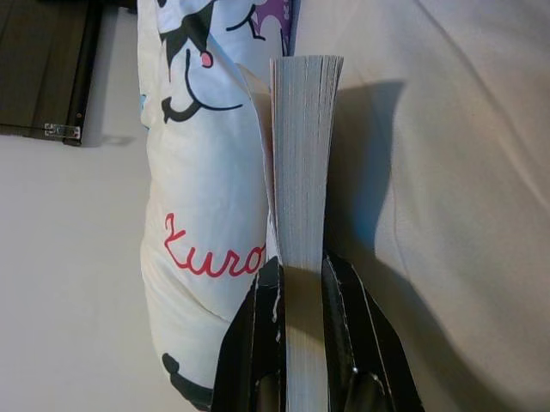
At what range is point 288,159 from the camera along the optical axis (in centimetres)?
10.3

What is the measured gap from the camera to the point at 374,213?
0.113 meters

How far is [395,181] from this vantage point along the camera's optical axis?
111 millimetres

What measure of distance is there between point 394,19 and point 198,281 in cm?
23.7

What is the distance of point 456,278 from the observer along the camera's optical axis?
90mm

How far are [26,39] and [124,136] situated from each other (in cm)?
33.5

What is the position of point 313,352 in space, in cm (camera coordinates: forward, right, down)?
(10.3, 1.1, 4.3)

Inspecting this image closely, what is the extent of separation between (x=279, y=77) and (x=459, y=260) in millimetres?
69

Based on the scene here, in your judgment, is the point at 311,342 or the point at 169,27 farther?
the point at 169,27

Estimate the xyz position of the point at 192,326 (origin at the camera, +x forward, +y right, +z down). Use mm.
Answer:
(306, -74, 106)

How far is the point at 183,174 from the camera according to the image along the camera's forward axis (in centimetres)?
28.0

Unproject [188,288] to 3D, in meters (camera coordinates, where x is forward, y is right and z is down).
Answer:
(0.298, -0.075, 0.071)

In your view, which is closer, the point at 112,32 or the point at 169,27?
the point at 169,27

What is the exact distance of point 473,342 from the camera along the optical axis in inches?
3.35

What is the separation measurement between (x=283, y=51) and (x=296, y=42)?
0.012 meters

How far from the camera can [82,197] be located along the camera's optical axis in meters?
0.898

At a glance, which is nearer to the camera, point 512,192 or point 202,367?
point 512,192

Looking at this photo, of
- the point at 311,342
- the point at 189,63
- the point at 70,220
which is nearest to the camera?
the point at 311,342

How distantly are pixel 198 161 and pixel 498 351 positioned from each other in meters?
0.230

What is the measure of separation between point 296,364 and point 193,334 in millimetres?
228

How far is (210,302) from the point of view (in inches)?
11.70

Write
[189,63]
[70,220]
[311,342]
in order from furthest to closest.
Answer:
[70,220]
[189,63]
[311,342]

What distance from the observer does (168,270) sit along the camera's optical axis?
12.16 inches
